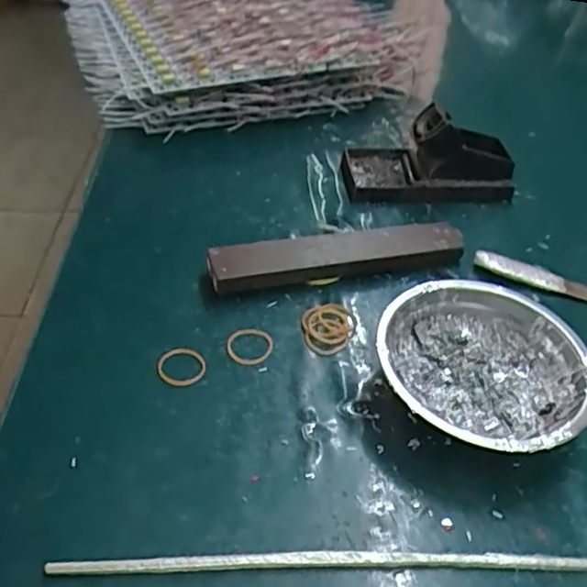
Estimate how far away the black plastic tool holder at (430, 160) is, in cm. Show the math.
Opposite edges: (341, 165), (514, 163)
Physical span ≈ 15.7 cm
Apparent span = √((514 − 341)² + (165 − 163)²) = 173 px
Focal length ≈ 600 px
Distance = focal length × physical span ÷ apparent span = 600 × 15.7 ÷ 173 = 54.5 cm
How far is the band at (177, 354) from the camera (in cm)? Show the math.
Opposite edges: (156, 367), (206, 367)
Physical span ≈ 3.2 cm
Apparent span = 206 − 156 = 50 px
Distance = focal length × physical span ÷ apparent span = 600 × 3.2 ÷ 50 = 38.4 cm
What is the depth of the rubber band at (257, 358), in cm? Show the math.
Opposite edges: (226, 347), (273, 347)
Physical span ≈ 3.1 cm
Apparent span = 273 − 226 = 47 px
Distance = focal length × physical span ÷ apparent span = 600 × 3.1 ÷ 47 = 39.6 cm
